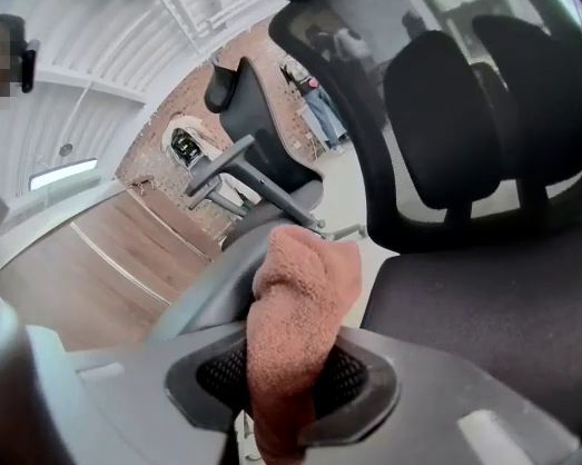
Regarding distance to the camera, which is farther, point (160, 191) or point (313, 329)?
point (160, 191)

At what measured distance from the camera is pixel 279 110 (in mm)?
2290

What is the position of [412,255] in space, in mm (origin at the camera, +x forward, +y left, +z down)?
(238, -196, 35)

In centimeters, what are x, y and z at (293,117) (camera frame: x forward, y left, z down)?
(236.2, -4.3, -181.3)

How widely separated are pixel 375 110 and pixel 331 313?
0.853ft

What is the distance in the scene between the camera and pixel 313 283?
0.210 feet

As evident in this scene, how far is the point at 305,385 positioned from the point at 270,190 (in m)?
0.476

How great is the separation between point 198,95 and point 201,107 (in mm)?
210

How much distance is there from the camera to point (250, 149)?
0.798m

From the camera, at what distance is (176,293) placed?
566mm

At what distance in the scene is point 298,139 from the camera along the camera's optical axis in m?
2.530

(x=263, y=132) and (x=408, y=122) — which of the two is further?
(x=263, y=132)

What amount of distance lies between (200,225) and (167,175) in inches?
42.27

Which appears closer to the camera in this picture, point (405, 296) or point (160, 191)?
point (405, 296)

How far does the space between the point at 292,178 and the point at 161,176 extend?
9.433 ft

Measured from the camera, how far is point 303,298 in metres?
0.063

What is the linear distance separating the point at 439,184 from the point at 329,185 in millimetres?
1559

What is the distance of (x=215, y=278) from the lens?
0.342ft

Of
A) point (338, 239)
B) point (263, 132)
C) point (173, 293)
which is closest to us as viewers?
point (173, 293)

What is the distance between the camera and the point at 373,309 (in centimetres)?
20.2

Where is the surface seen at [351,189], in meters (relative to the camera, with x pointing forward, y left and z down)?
(1.338, -0.499, -0.357)

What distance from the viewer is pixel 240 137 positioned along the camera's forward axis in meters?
0.798

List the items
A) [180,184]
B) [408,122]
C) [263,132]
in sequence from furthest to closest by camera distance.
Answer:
[180,184]
[263,132]
[408,122]
